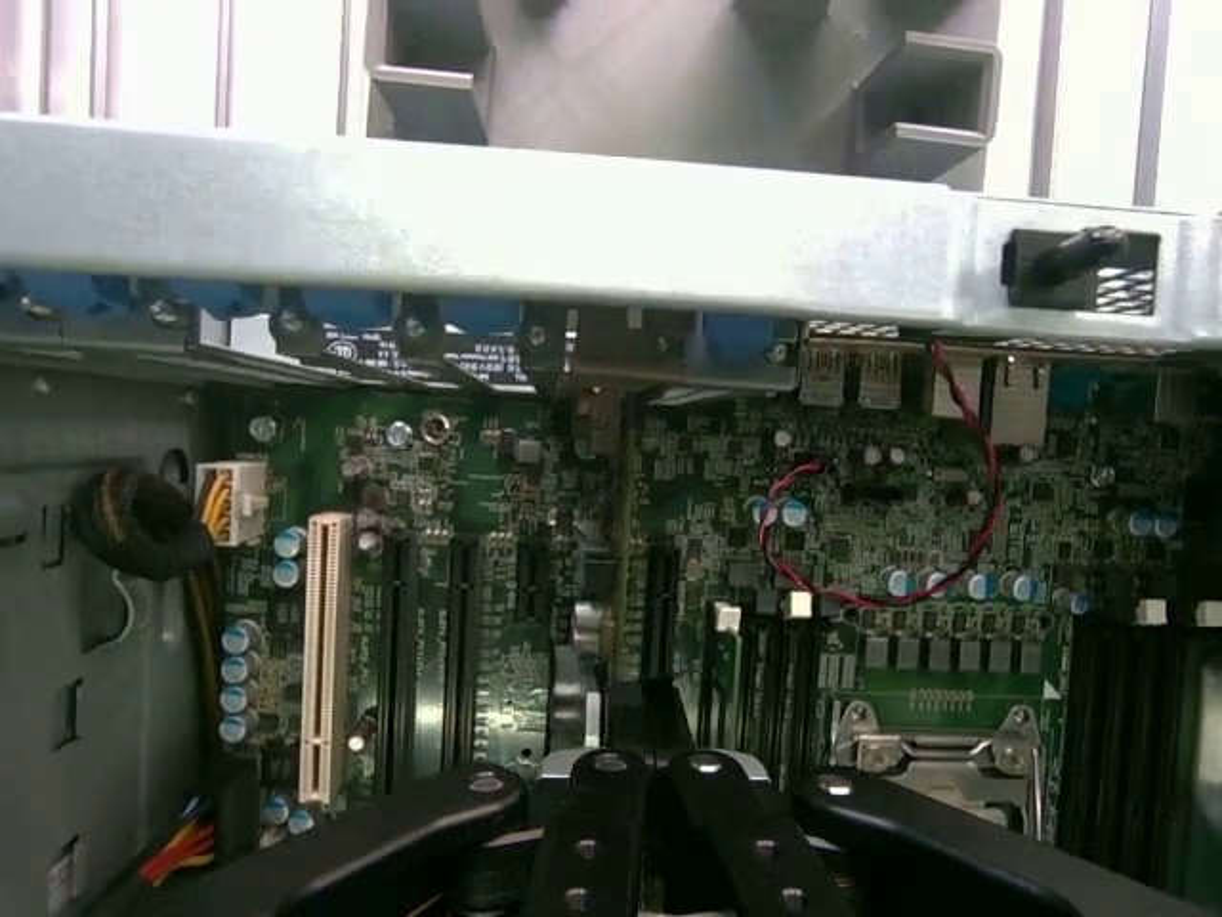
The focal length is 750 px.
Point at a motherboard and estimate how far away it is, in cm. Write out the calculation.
Location: (527, 568)
Endpoints: (225, 605), (1157, 601)
Apparent size = sqrt((1157 - 225)^2 + (605 - 601)^2) = 932 px
True size: about 29.3 cm
Distance = focal length * true size / apparent size = 750 * 29.3 / 932 = 23.6 cm
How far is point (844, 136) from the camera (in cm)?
25.5
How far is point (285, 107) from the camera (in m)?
0.253
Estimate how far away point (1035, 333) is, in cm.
9.2
